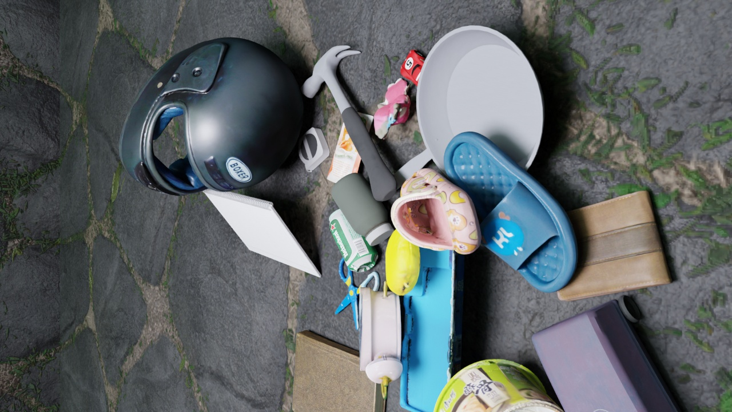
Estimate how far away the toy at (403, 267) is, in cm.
70.5
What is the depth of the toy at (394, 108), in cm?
77.7
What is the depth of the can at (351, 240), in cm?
84.0
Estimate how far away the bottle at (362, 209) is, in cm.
80.7
